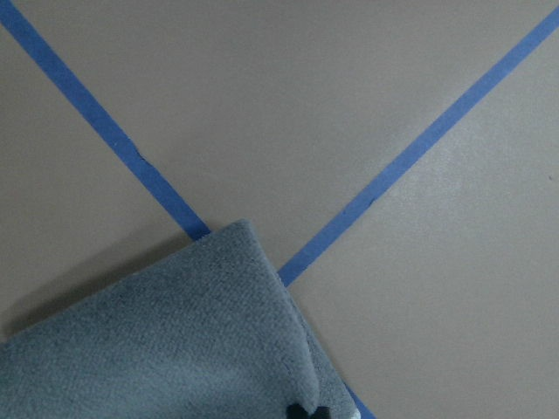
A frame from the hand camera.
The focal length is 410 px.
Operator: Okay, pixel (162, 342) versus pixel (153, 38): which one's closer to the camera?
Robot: pixel (162, 342)
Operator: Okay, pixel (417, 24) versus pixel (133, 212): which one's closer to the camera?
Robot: pixel (133, 212)
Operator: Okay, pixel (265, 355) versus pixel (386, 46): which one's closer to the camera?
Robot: pixel (265, 355)
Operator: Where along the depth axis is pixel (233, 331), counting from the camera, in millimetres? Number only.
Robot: 176
